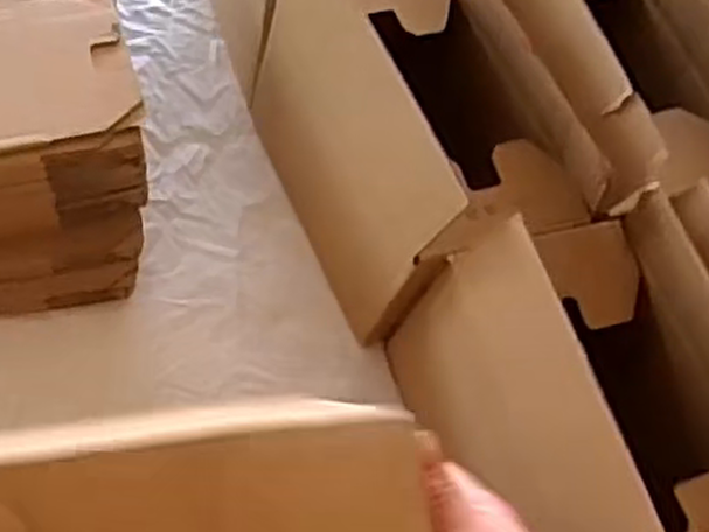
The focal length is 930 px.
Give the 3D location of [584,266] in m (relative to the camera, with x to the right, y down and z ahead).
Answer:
(0.145, -0.001, 0.635)

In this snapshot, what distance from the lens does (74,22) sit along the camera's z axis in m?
0.63

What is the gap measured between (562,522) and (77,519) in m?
0.29

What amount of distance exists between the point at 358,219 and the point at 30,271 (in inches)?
9.72

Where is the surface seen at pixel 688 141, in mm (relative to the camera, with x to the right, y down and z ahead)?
(240, -93, 724)

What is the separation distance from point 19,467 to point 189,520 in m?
0.07

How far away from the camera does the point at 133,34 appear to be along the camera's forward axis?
2.686ft

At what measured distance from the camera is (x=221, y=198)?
2.525 feet

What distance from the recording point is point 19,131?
0.60 metres

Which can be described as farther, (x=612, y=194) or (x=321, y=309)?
(x=321, y=309)

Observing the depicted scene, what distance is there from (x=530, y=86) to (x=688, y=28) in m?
0.15

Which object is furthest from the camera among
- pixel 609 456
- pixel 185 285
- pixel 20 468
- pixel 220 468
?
pixel 185 285

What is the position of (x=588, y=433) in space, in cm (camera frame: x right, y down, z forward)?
(11.9, 8.7, 51.9)

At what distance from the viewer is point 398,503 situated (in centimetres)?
39.6

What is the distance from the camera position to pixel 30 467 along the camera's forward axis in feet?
1.12

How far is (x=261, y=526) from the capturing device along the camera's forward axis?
38.0cm

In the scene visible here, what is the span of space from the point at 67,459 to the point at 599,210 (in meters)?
0.41

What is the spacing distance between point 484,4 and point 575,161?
123mm

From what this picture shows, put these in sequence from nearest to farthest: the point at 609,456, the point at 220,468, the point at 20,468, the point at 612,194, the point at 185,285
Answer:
the point at 20,468 < the point at 220,468 < the point at 609,456 < the point at 612,194 < the point at 185,285

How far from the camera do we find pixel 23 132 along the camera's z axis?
59.8cm

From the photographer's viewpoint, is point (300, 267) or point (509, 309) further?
point (300, 267)

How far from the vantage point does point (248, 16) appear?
2.425 feet

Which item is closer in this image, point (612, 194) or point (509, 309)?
point (509, 309)
